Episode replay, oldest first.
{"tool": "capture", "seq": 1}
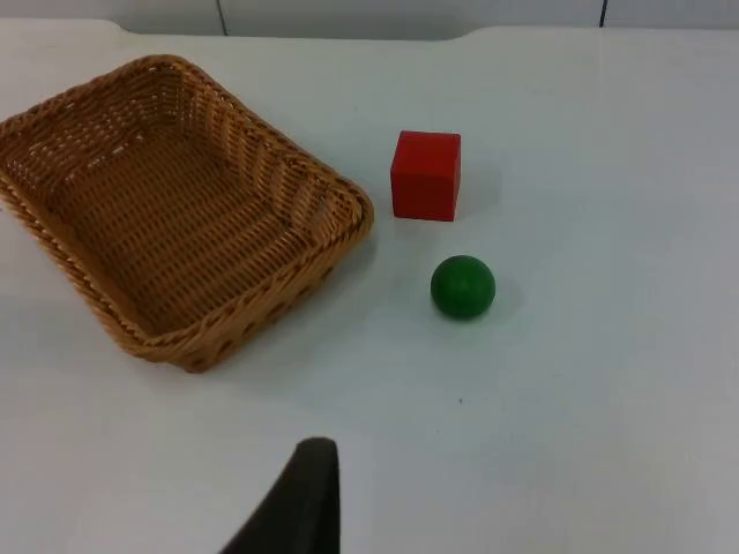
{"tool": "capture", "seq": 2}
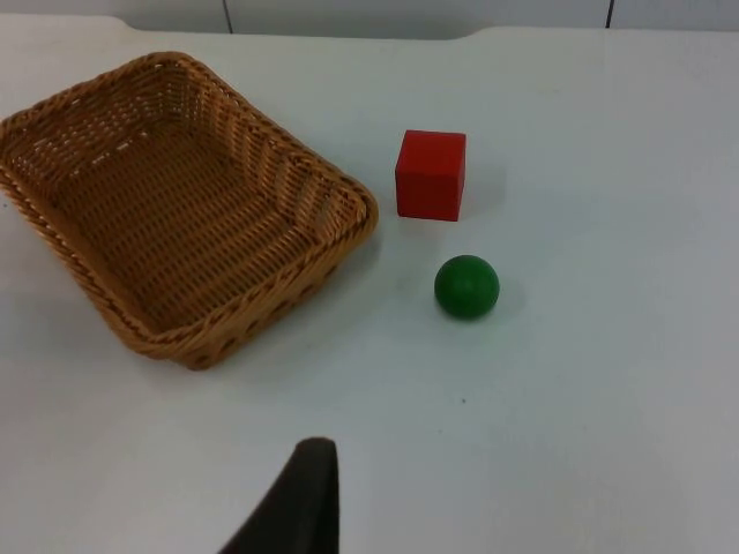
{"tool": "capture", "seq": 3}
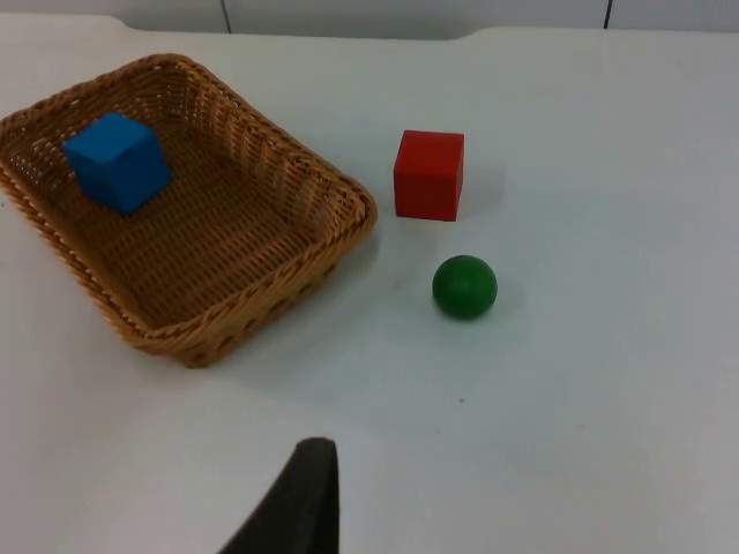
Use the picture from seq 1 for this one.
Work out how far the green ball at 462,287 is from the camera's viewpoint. 0.456 metres.
